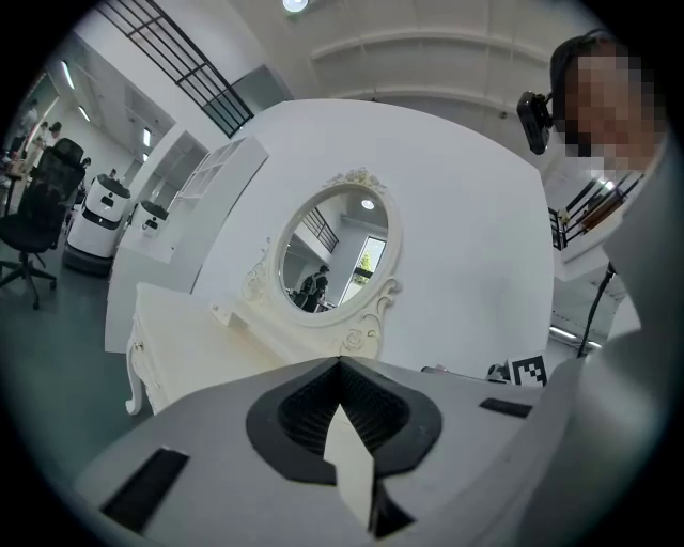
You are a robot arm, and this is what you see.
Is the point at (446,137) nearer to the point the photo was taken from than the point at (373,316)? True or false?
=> false
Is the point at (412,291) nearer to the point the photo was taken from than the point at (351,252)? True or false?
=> true
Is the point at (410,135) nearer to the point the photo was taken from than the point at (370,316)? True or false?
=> false
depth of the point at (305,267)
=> 27.1 in
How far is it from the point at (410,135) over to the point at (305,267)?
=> 39.1 in
